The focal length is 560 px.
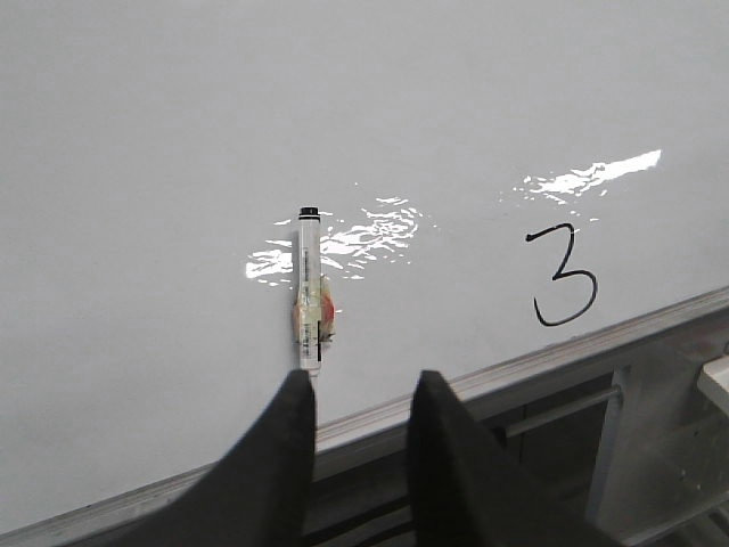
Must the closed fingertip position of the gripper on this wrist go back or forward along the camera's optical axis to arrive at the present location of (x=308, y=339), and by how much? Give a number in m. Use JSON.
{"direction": "forward", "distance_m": 0.269}

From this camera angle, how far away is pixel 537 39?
1.541ft

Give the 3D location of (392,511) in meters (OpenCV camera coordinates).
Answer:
(0.025, 0.238, 0.518)

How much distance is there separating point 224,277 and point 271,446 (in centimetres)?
31.9

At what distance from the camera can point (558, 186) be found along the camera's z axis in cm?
46.8

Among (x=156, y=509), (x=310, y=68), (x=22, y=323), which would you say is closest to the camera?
(x=156, y=509)

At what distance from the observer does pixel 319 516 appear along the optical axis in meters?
0.488

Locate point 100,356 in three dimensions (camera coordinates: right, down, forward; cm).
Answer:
(-17.4, 6.9, 37.2)

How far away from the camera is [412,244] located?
43.3cm

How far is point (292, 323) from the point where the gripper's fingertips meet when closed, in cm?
29.3

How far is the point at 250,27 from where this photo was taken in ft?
1.356

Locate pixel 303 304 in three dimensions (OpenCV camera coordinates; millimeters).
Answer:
(-43, 37, 388)

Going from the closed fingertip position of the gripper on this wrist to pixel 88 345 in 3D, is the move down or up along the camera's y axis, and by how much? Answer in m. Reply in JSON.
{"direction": "down", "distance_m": 0.029}

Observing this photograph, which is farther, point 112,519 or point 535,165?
point 535,165

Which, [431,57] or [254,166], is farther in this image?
[431,57]

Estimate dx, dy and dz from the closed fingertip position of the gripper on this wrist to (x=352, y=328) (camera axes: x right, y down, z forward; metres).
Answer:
(-0.009, 0.025, 0.301)

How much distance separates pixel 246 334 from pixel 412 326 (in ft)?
0.409

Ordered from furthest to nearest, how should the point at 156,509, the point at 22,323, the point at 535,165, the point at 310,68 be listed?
the point at 535,165 → the point at 310,68 → the point at 22,323 → the point at 156,509

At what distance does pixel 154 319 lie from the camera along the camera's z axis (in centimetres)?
38.2

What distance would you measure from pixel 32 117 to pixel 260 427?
367 mm

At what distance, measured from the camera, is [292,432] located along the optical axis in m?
0.097

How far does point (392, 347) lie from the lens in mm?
424

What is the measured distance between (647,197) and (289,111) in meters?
0.314

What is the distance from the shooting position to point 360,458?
43.9 centimetres

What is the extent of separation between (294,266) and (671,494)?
0.652 metres

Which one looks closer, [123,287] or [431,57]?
[123,287]

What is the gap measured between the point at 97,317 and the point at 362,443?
207mm
